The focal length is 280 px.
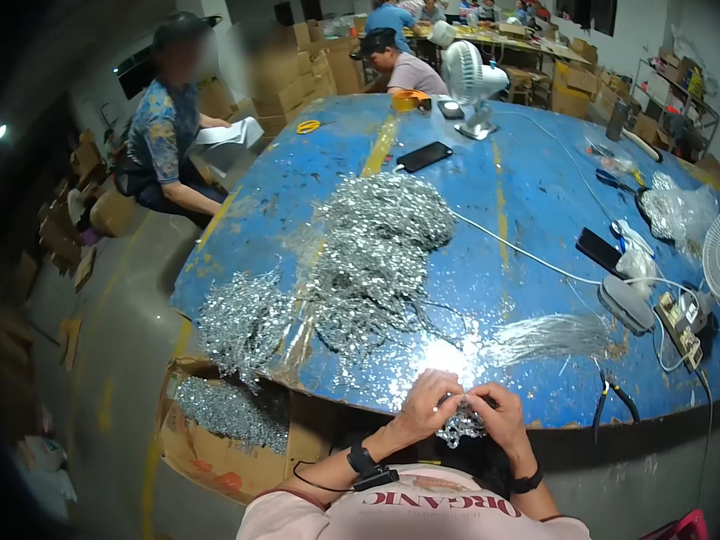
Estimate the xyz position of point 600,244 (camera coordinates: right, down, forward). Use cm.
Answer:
(57.6, -5.9, 47.8)

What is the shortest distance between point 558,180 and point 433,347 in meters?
0.62

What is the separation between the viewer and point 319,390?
0.45 m

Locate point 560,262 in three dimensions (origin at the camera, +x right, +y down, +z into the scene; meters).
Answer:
(0.432, -0.015, 0.487)

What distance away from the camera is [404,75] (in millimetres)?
1148

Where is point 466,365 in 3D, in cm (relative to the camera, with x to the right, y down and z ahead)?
(17.8, 16.4, 42.8)

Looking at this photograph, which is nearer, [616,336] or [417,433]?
[417,433]

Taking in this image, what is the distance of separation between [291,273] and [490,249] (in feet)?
1.43

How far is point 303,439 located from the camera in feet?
2.58

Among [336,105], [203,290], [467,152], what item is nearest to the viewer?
[203,290]

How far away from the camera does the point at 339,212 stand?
546mm

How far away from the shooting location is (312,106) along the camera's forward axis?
118.6cm

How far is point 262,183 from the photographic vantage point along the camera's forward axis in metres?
0.83

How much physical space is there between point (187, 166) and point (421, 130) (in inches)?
40.97

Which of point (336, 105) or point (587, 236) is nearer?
point (587, 236)

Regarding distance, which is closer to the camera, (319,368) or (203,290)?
(319,368)

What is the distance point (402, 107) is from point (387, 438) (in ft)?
3.52

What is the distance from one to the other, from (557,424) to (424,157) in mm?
750

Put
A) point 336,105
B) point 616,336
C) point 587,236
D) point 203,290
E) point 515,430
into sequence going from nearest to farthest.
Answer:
1. point 515,430
2. point 616,336
3. point 587,236
4. point 203,290
5. point 336,105

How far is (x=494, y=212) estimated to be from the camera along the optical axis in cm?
59.8

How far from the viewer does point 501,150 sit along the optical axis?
0.73 meters

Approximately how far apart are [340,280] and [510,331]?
12.78 inches

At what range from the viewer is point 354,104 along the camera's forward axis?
108.5 cm
